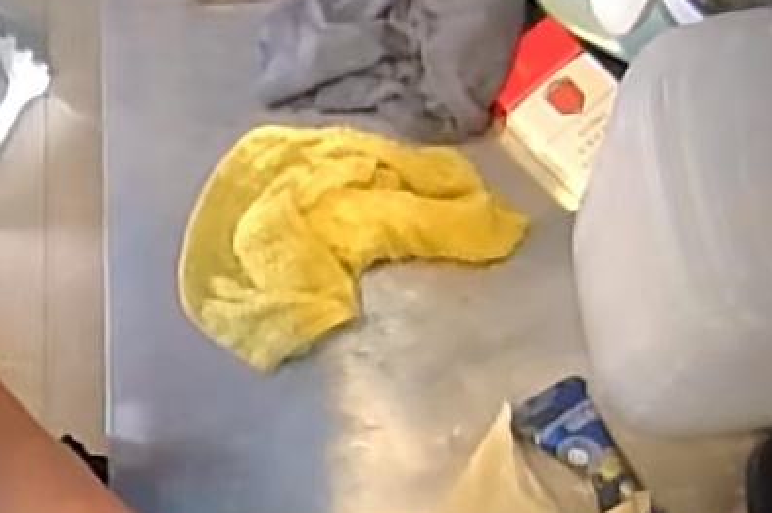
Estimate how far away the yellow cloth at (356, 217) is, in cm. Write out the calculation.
Opposite edges: (180, 299), (471, 160)
True size ≈ 17.5 cm
Size in the image = √((471 - 180)² + (299 - 160)²) = 322 px
Focal length ≈ 1150 px
Distance from the camera = focal length · true size / size in the image = 1150 · 17.5 / 322 = 62.5 cm
